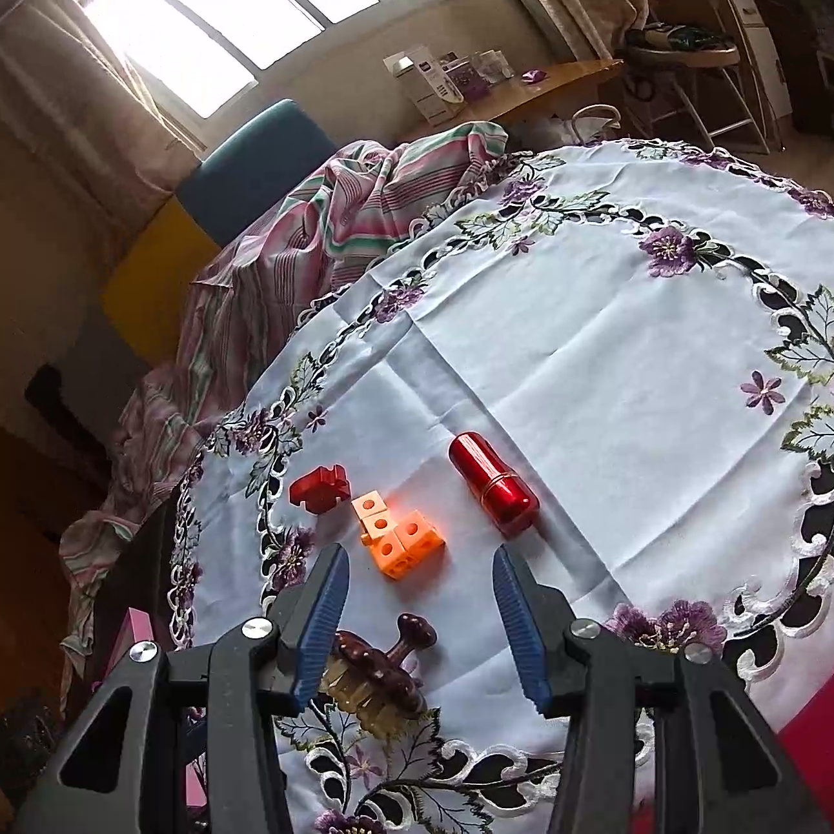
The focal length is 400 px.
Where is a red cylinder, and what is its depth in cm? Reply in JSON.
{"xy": [505, 497], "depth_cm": 20.5}
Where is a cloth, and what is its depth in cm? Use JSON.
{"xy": [681, 339], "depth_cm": 20.5}
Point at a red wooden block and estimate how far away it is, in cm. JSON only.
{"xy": [323, 485], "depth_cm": 29.4}
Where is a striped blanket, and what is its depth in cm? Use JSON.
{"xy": [369, 200], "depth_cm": 47.4}
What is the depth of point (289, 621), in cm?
8.1
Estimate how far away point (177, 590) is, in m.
0.39
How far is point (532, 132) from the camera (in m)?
0.69
